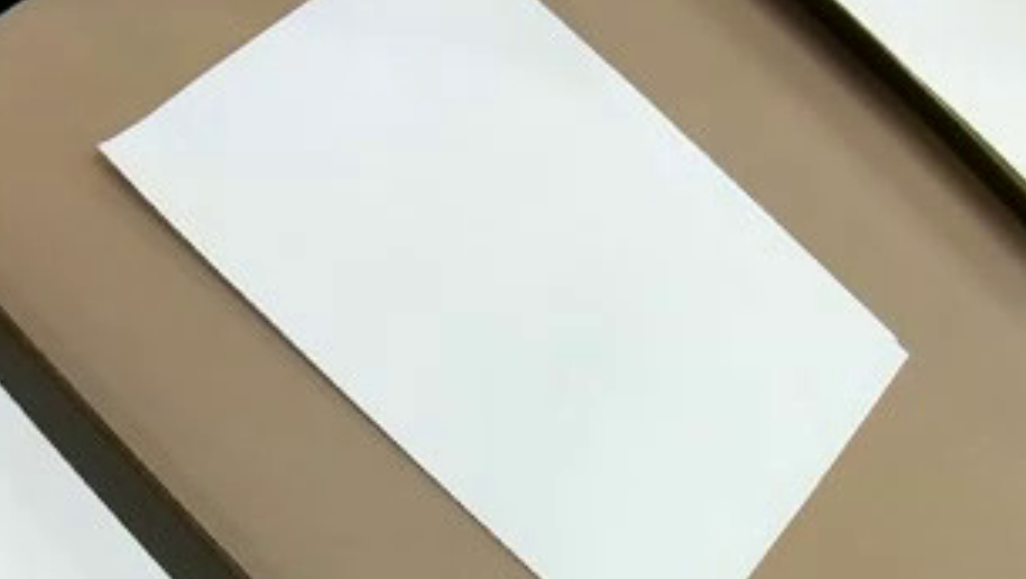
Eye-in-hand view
Need the paper near (442, 196)'s length. Round it. -> roughly 0.30 m
Between the paper near (442, 196) and the sheet near (980, 11), which is further from where the shot was taken? -> the sheet
